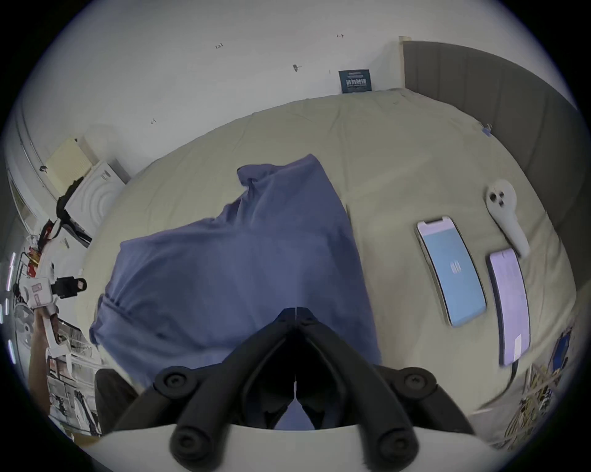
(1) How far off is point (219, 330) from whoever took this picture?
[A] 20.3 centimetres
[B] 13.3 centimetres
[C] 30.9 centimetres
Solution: A
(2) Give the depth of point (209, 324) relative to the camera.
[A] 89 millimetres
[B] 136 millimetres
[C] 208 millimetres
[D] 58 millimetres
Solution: C
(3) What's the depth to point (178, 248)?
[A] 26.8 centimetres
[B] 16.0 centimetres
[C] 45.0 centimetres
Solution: A
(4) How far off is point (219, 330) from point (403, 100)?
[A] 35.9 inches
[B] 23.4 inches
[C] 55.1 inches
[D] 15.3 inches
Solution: A
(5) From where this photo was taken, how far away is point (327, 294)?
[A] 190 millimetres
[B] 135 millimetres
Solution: A
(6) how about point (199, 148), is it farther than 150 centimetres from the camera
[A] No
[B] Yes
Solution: A
